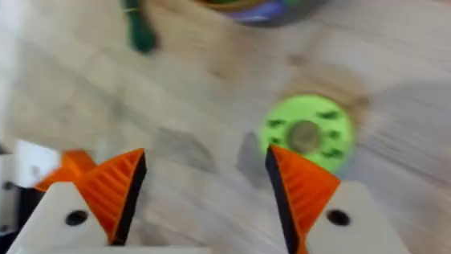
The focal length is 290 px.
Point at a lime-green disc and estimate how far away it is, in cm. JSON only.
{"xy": [307, 125], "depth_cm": 31.2}
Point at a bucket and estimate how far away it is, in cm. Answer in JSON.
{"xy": [253, 12], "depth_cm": 26.3}
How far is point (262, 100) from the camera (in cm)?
33.6
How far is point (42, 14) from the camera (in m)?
0.507
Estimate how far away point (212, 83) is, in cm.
36.4
